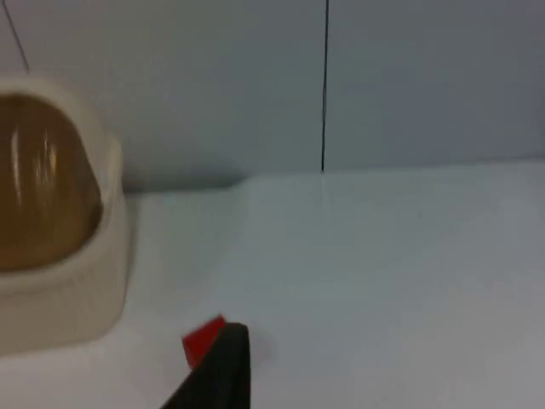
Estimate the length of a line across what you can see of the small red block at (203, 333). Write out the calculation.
Physical size ≈ 5.1 cm
Edges: (186, 355), (219, 315)
Size in the image = √((219 - 186)² + (355 - 315)²) = 52 px
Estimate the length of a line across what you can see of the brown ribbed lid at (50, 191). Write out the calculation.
Physical size ≈ 16.1 cm
Edges: (50, 105), (50, 262)
Size in the image = 262 - 105 = 157 px
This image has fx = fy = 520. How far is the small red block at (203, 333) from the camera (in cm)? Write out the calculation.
Distance from the camera = focal length × physical size / size in the image = 520 × 5.1 / 52 = 51.0 cm
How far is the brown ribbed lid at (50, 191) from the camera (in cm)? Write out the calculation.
Distance from the camera = focal length × physical size / size in the image = 520 × 16.1 / 157 = 53.3 cm
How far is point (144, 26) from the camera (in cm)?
65.5
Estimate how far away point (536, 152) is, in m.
0.815
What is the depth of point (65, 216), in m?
0.507
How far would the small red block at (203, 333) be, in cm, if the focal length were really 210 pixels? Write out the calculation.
Distance from the camera = focal length × physical size / size in the image = 210 × 5.1 / 52 = 20.6 cm
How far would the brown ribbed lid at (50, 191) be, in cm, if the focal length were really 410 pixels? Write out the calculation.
Distance from the camera = focal length × physical size / size in the image = 410 × 16.1 / 157 = 42.0 cm
